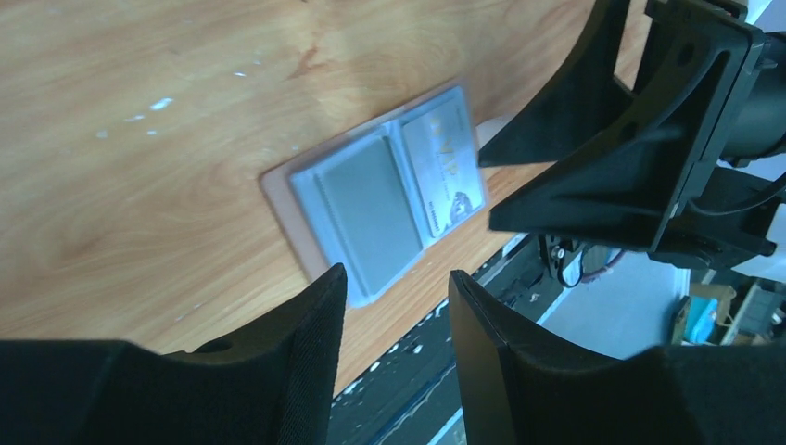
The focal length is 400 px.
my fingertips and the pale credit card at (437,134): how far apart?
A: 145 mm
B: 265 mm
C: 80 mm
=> A
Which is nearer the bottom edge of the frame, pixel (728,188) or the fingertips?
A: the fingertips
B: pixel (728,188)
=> A
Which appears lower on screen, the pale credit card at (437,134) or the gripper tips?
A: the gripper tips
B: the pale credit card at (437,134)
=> A
